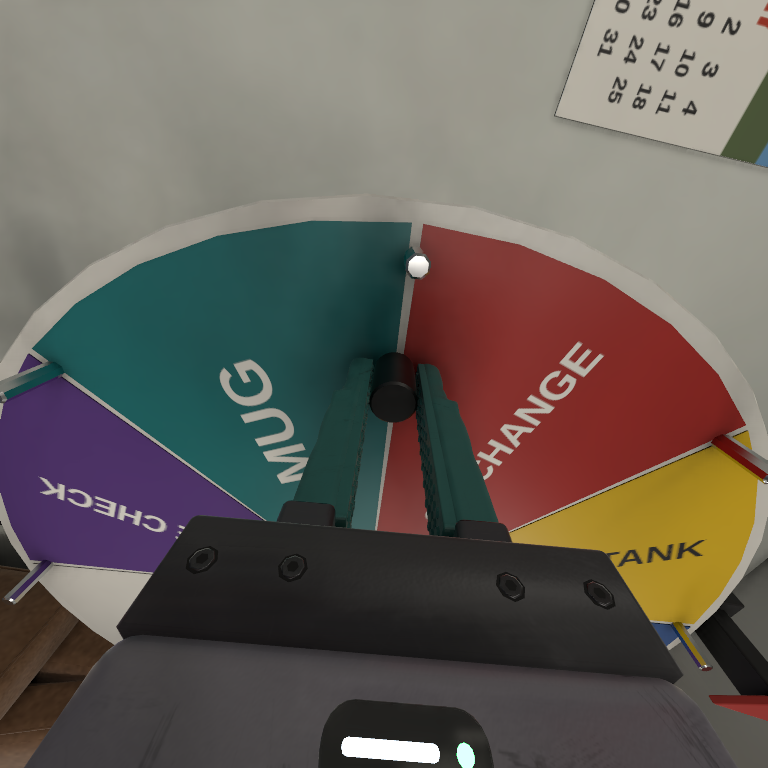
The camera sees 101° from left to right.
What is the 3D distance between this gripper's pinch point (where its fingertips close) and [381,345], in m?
0.017

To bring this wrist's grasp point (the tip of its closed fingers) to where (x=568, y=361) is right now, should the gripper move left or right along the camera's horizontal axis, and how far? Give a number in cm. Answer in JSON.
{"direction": "right", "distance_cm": 9.2}

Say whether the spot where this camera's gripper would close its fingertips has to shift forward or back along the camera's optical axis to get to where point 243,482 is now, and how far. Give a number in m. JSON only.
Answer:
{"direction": "forward", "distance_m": 0.048}

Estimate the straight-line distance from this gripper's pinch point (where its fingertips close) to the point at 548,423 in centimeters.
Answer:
9.7

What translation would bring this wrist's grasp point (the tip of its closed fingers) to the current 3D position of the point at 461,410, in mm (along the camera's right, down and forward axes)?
(40, 20, 15)

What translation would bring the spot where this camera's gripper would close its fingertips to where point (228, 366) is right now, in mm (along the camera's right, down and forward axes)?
(-92, -5, 7)

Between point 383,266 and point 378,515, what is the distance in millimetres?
171

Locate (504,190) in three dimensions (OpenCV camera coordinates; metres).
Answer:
(0.180, -0.290, 0.470)

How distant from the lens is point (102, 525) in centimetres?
24.3

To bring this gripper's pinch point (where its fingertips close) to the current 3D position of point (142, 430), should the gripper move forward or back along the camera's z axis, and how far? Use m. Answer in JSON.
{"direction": "forward", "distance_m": 0.031}

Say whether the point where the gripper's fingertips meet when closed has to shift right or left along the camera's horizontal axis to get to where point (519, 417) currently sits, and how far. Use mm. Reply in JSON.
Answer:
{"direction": "right", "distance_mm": 74}

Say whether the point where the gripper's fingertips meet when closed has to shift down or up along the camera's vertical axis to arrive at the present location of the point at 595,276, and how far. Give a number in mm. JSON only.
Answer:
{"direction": "up", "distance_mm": 45}

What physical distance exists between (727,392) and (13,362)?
1.313 feet

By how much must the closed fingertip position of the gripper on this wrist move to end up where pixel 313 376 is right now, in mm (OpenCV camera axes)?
(-45, 0, 8)

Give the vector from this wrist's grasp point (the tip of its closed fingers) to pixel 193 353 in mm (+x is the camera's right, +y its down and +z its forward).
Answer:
(-110, -12, 4)

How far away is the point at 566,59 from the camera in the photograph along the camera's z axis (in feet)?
1.317

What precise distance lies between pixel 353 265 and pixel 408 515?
0.172 meters

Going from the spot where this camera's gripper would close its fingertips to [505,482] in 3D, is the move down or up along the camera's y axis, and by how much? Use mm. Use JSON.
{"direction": "down", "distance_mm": 70}

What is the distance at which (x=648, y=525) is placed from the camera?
22.2 cm

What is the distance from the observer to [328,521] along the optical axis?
0.070 meters
